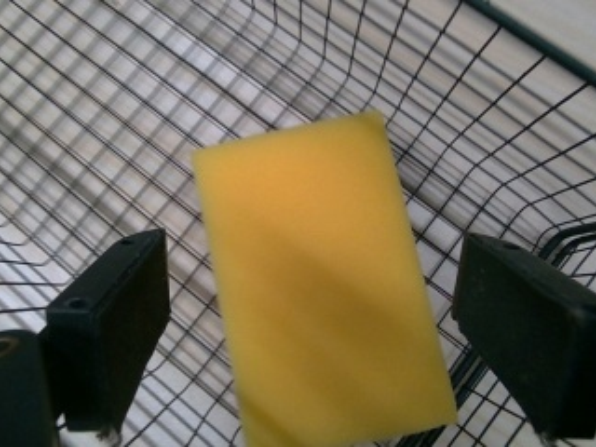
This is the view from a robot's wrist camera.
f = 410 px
Which has the lower depth value, point (272, 291) or point (67, 162)? Point (272, 291).
What depth would a depth sensor at the camera report for point (82, 265)? 6.6 inches.
Would you say point (265, 66) sits under 9 inches away from the camera? Yes.
How far is point (82, 233) from me, looking through this camera? 6.6 inches.
Where along the depth axis is point (317, 135), counting from the camera? 5.6 inches.
depth of point (403, 285) 5.3 inches.
